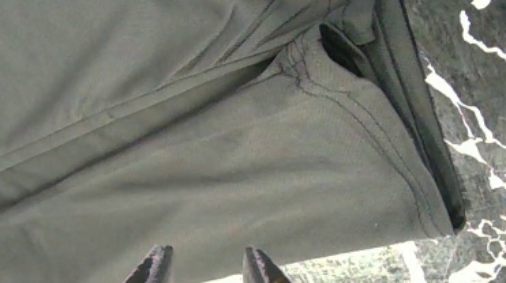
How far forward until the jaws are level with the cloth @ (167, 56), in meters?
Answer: 0.138m.
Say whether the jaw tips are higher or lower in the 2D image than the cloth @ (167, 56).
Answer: Lower.
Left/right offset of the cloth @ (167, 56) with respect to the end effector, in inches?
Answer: 0.8in to the left.
